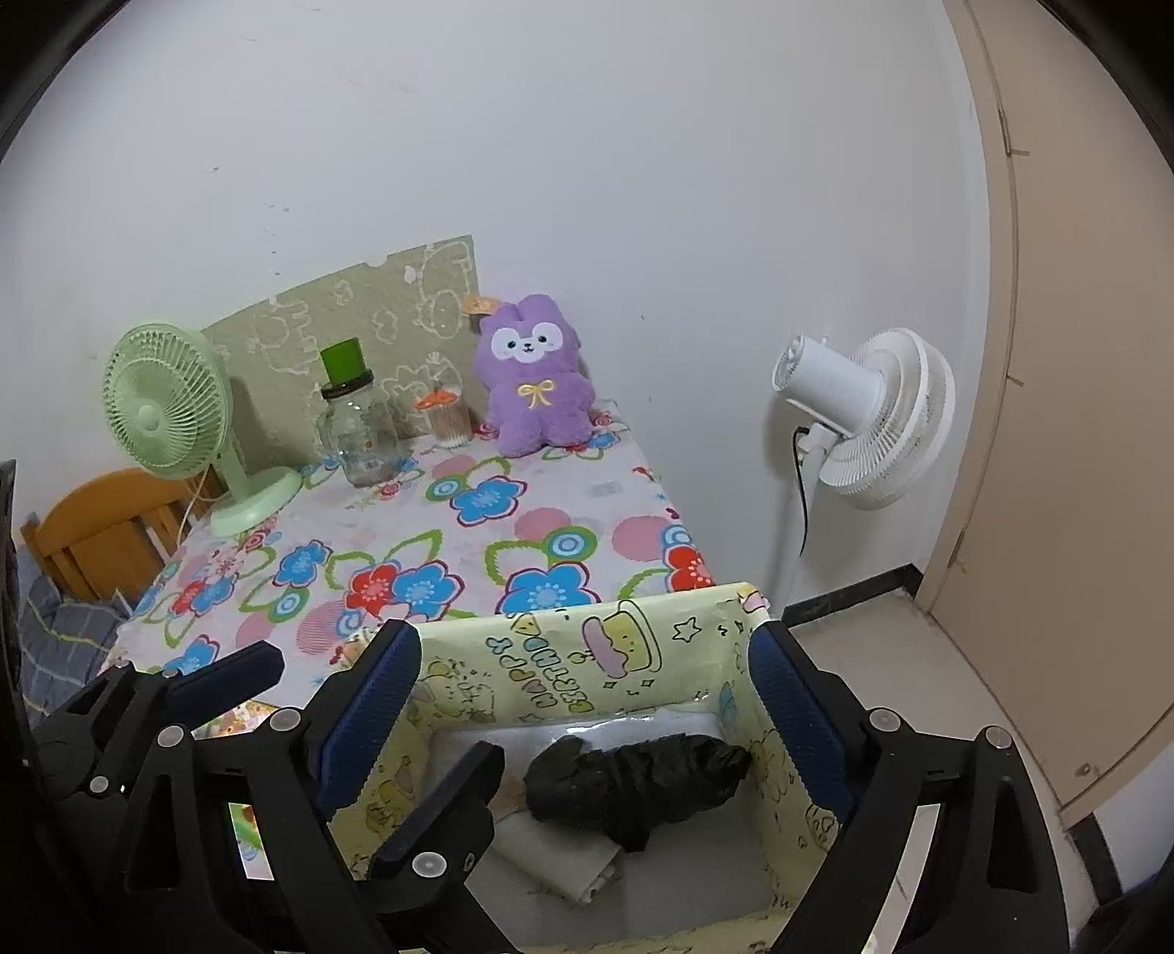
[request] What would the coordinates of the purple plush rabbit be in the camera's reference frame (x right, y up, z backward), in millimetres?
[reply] (-69, 190, -535)
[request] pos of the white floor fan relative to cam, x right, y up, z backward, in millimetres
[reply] (418, 136, -522)
